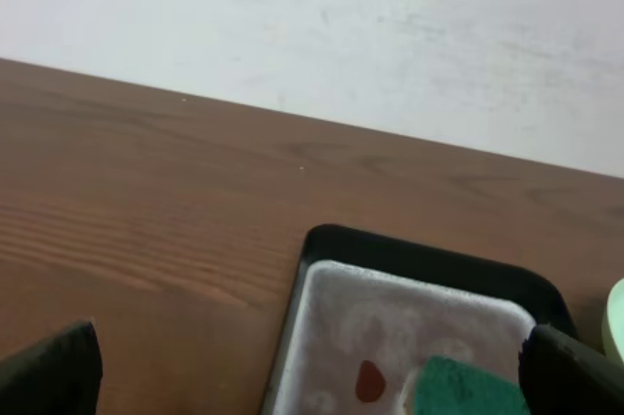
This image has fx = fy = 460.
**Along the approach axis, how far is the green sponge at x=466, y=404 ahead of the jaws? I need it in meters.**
0.096m

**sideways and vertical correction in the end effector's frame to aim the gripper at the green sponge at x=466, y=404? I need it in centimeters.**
8.4cm right; 13.9cm down

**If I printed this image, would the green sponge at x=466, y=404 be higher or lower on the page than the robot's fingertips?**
lower

